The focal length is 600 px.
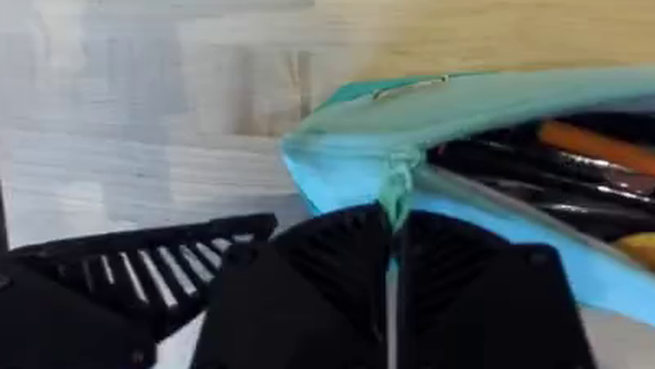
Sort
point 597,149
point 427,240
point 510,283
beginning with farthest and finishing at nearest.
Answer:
point 597,149
point 427,240
point 510,283

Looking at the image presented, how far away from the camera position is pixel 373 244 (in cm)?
16.0

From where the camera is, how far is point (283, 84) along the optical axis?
0.31 meters

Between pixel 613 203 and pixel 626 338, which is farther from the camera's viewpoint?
pixel 626 338

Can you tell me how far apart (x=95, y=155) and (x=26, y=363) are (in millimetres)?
166

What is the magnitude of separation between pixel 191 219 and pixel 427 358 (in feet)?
0.77

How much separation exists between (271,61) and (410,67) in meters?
0.07

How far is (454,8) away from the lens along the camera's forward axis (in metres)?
0.29

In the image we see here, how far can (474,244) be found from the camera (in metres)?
0.15

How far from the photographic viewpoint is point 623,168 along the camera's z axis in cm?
23.9

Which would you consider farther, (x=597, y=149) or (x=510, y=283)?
(x=597, y=149)

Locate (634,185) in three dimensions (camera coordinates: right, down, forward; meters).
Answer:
(0.128, 0.000, 0.239)

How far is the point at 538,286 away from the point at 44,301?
146 millimetres

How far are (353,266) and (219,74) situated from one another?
0.648 ft

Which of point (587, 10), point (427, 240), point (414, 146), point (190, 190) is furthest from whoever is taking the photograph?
point (190, 190)

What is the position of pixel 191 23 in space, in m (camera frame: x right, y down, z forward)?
(-0.071, -0.085, 0.322)

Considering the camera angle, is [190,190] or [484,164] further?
[190,190]

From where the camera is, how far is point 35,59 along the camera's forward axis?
1.125ft

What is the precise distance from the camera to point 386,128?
0.712ft

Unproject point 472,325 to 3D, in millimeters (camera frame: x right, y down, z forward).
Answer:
(29, 28, 118)

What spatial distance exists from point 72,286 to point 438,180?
0.12 metres

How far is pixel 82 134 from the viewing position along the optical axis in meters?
0.34

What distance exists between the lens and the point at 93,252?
0.20 meters
